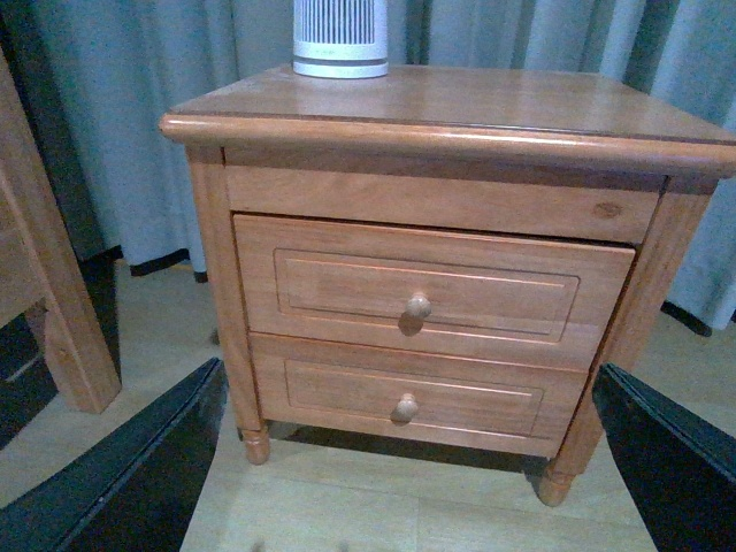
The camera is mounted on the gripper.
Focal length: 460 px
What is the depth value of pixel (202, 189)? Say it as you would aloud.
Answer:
Forty-two centimetres.
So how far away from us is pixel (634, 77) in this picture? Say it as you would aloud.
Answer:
Seventy-four centimetres.
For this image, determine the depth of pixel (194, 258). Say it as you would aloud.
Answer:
Ninety-five centimetres.
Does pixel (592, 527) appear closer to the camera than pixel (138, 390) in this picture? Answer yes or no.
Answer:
Yes.
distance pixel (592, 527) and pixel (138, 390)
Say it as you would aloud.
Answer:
Sixty-eight centimetres.
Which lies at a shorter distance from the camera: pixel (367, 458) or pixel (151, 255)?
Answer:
Pixel (367, 458).
